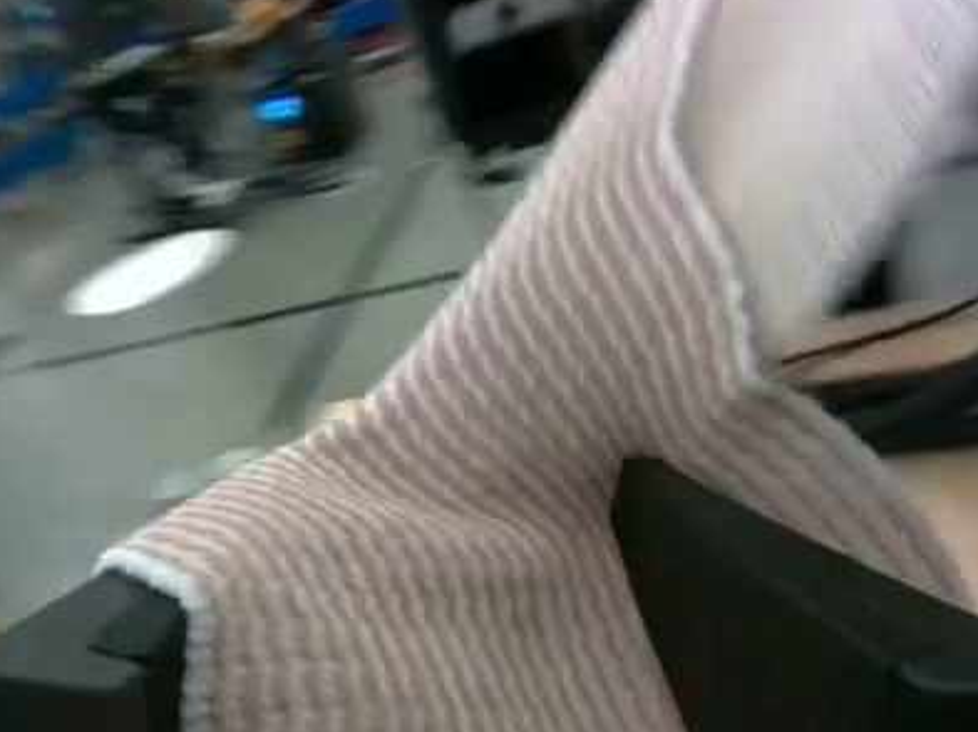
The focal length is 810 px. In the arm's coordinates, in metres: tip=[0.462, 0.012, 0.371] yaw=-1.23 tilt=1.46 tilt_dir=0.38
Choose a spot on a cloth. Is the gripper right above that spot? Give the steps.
Cloth: pixel (420, 651)
Spot straight below the gripper: (466, 497)
Error right in the picture ≈ -0.008 m
Error up in the picture ≈ -0.025 m
Picture right, in the arm's axes = (cos(yaw), sin(yaw)) = (cos(-1.23), sin(-1.23)) = (0.334, -0.942)
Picture up, in the arm's axes = (-sin(yaw), cos(yaw)) = (0.942, 0.334)
Move = error right × picture right + error up × picture up = -0.008 × (0.334, -0.942) + (-0.025) × (0.942, 0.334) = (-0.026, -0.001) m
Target = tip + move = (0.462, 0.012) + (-0.026, -0.001) = (0.436, 0.011) m
Length of the move = √((-0.026)² + (-0.001)²) = 0.026 m
Lined up (within 0.02 m)? 0.026 ≥ 0.02, so no
